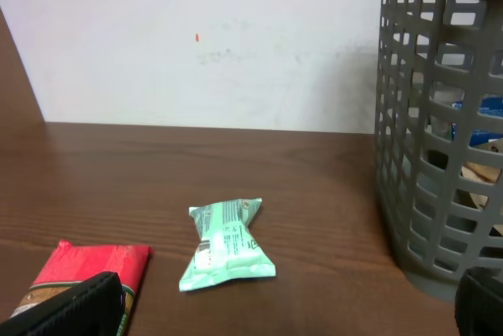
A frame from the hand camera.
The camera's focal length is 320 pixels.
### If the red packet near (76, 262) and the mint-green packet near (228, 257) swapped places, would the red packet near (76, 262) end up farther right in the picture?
yes

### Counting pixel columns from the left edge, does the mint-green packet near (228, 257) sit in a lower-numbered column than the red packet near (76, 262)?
no

